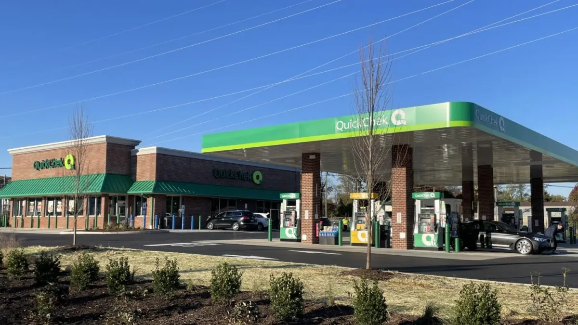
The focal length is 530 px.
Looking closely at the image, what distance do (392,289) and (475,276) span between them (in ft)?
11.4

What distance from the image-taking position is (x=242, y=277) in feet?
36.2

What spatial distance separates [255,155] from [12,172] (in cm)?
3168

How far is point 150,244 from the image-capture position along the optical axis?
21.9 meters

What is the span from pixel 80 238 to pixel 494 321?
24.0 metres

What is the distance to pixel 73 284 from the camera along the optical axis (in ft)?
30.6

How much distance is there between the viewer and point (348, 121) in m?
19.9

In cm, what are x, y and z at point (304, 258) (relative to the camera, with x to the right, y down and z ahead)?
(46, 292, 1612)

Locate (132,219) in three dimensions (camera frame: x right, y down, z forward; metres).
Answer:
(-11.66, 4.24, 39.66)

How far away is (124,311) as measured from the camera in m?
7.19

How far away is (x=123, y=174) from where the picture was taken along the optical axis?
4097 centimetres

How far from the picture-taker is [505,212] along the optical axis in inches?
1497

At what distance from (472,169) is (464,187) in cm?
691

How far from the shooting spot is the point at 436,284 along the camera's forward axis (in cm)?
1071

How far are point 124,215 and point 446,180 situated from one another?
24881mm

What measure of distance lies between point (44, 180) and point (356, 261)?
3601cm

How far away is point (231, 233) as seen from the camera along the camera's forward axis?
1374 inches

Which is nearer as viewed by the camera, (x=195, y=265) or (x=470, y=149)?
(x=195, y=265)

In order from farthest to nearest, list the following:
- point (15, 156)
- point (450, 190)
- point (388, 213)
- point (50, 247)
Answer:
point (450, 190) → point (15, 156) → point (388, 213) → point (50, 247)

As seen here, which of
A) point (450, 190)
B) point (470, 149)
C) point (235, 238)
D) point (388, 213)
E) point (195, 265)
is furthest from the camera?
point (450, 190)

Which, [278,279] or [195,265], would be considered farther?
[195,265]

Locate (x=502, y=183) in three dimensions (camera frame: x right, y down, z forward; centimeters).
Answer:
(1702, 165, 4244)

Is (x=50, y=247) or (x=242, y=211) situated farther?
(x=242, y=211)
